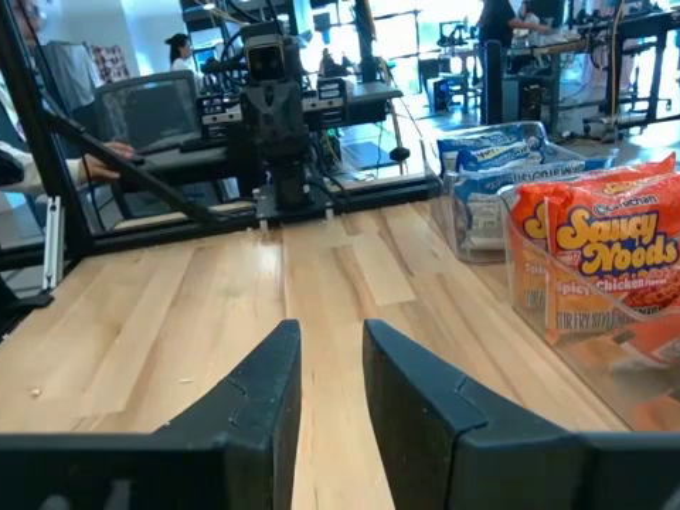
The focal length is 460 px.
So how far away from us is the surface at <128, 115> in this picture in millimetres?
Answer:
2021 millimetres.
So how far away from us is the surface at <425, 230> in this picture in millimetres?
Answer:
647 millimetres.
So how far away from us is the surface at <366, 248> in this picture in millimetres?
Answer:
609 millimetres.
So how far away from us is the surface at <323, 174> in this picture in millimetres?
Answer:
791 millimetres.
So how far away from us is the surface at <544, 61> in this picture in millimetres?
Answer:
3959 millimetres.
So how far away from us is the surface at <313, 444> in this picture in millimetres?
Answer:
313 millimetres.
Quick one: depth of the surface at <359, 468> in millimetres?
Answer:
293 millimetres.
